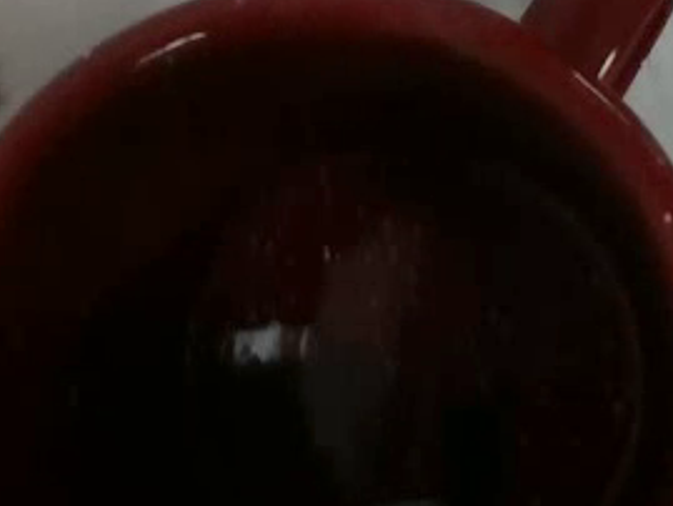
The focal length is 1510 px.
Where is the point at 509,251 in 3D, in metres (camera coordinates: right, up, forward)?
(0.027, 0.000, 0.238)

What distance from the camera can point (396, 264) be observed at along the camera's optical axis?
0.242 m

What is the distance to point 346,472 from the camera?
0.241 m

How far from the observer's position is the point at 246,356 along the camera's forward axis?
24.3 cm

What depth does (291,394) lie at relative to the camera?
24.3cm

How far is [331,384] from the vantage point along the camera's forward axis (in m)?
0.243

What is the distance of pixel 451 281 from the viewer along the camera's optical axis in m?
0.241

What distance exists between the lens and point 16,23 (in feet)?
0.888

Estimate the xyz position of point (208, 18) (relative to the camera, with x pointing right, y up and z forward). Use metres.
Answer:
(-0.016, 0.029, 0.189)

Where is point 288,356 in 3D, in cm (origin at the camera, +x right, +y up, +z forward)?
(-0.8, -1.7, 24.4)

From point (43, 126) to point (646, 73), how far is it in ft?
0.348

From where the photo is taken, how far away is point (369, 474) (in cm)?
24.0

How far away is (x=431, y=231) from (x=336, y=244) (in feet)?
0.051

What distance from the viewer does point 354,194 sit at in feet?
0.791
